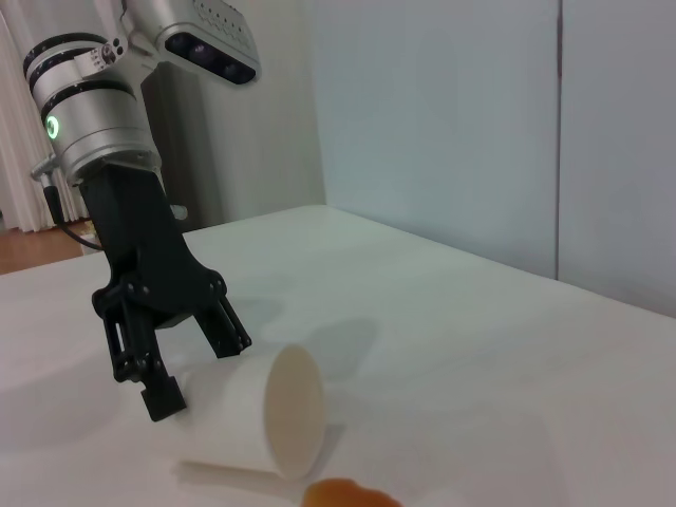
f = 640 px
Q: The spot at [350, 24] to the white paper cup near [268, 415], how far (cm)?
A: 53.9 cm
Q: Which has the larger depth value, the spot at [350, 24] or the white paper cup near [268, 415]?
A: the spot at [350, 24]
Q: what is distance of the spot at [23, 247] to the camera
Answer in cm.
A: 302.7 cm
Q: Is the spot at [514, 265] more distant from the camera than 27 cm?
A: yes
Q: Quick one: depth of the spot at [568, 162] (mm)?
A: 530 mm
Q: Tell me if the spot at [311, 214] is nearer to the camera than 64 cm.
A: no
